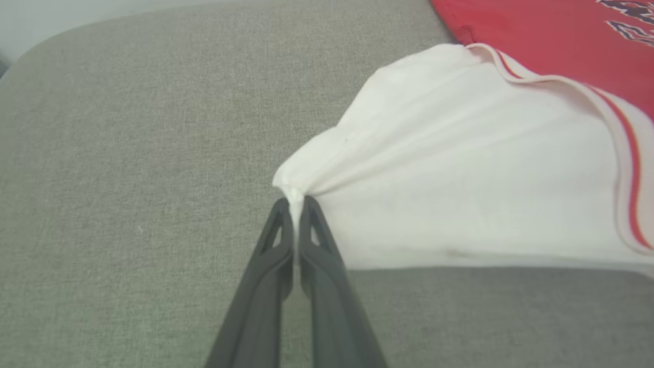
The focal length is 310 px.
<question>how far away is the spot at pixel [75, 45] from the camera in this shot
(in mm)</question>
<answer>280 millimeters</answer>
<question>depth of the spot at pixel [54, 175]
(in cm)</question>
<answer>19.0 centimeters</answer>
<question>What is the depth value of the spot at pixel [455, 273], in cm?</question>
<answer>15.5 centimeters</answer>
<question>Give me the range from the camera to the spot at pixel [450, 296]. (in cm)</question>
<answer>15.0 centimeters</answer>
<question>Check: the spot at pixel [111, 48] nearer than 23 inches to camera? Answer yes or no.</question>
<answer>Yes</answer>
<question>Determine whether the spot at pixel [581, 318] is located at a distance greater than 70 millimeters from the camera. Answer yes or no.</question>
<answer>Yes</answer>
